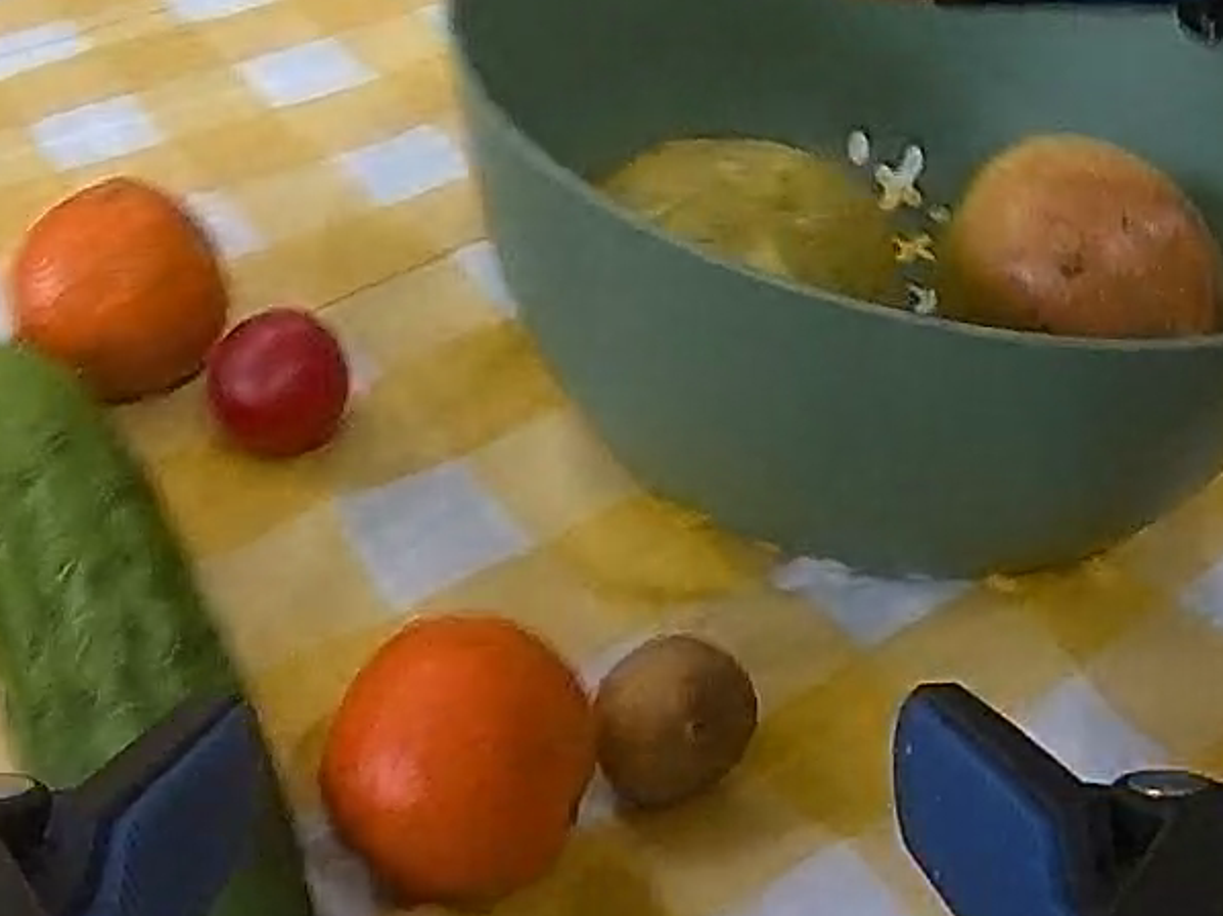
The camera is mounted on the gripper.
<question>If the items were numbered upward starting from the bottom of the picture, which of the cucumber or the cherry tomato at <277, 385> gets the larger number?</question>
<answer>the cherry tomato</answer>
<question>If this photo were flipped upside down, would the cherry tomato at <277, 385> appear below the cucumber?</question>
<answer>yes</answer>
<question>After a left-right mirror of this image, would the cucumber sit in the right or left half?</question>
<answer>right</answer>
